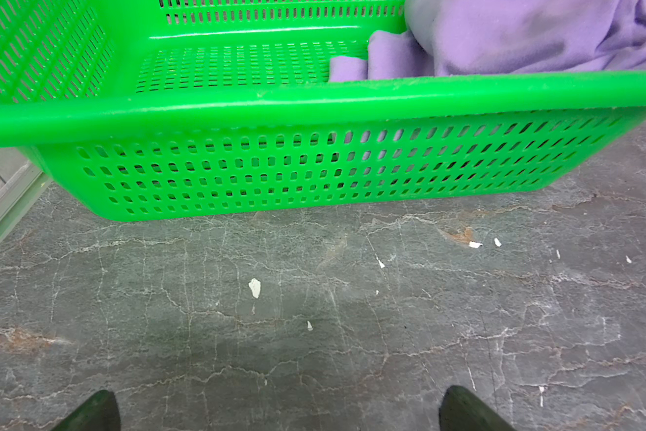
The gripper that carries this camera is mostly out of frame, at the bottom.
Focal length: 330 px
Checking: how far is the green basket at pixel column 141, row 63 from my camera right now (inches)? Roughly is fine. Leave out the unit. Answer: 11
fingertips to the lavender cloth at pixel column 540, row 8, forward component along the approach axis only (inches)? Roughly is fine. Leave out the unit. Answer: 6
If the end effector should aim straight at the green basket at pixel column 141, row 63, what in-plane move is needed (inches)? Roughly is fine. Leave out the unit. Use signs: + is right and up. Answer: [-5, 3]
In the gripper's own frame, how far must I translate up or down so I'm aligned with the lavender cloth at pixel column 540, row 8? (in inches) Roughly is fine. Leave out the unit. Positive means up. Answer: 4
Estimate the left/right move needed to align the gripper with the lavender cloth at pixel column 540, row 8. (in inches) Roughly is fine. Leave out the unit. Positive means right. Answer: 6
